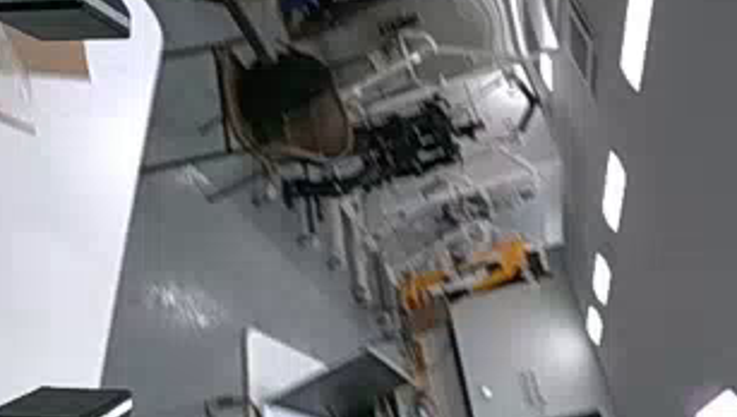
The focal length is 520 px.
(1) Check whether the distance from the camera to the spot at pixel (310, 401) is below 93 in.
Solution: yep
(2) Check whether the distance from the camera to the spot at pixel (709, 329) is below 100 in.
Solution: nope
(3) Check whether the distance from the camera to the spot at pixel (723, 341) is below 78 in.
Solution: nope
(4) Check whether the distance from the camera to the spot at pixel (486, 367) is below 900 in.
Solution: yep
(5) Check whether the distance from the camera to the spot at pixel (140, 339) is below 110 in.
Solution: yep
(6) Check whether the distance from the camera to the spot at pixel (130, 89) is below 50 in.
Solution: yep
